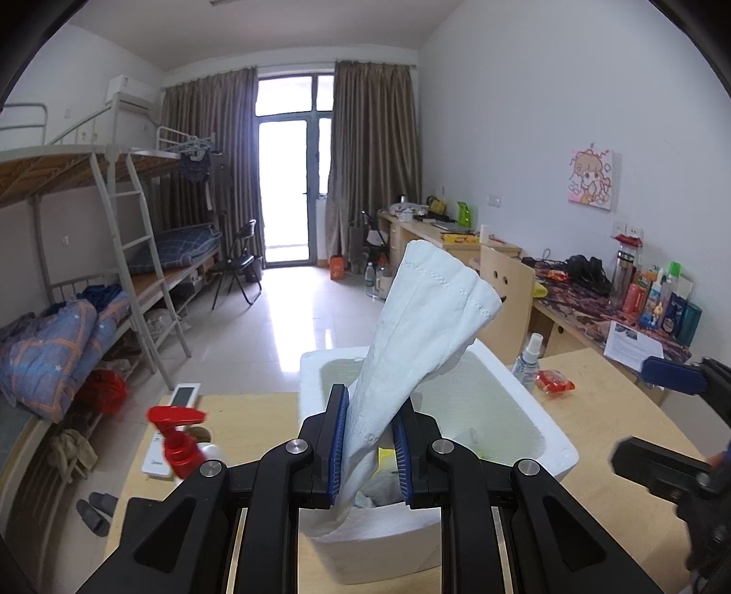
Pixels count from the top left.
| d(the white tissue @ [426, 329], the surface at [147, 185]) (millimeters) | 3933 |
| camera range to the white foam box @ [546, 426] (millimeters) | 160 |
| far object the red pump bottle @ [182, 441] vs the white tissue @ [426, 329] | red pump bottle |
